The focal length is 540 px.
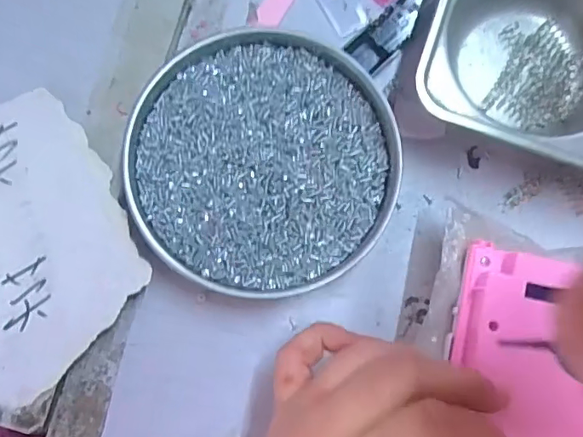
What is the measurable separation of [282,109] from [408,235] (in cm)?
9.6

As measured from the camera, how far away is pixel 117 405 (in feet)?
0.907

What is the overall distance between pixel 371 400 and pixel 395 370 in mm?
15

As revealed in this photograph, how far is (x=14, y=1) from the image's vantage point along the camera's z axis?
29.8 centimetres

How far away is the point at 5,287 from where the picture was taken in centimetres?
27.2

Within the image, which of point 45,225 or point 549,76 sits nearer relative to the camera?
point 45,225

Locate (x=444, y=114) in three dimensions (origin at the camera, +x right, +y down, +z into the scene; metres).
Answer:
(0.075, -0.051, 0.268)

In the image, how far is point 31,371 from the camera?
0.266 metres

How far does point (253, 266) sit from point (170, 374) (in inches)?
2.78

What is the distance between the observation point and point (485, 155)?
0.984 feet

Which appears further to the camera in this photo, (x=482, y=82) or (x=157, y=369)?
(x=482, y=82)

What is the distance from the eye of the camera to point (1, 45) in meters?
0.294

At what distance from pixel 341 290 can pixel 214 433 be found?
9.8cm

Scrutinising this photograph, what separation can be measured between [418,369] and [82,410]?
0.576 feet

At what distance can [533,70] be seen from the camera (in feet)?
1.006

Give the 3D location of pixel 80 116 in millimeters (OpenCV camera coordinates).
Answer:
(-112, -54, 287)

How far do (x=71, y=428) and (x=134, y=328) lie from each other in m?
0.058

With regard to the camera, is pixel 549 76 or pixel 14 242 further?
pixel 549 76

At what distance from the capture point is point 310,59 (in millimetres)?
289

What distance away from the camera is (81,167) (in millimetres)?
281

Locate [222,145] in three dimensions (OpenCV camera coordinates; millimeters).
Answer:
(-37, -39, 287)
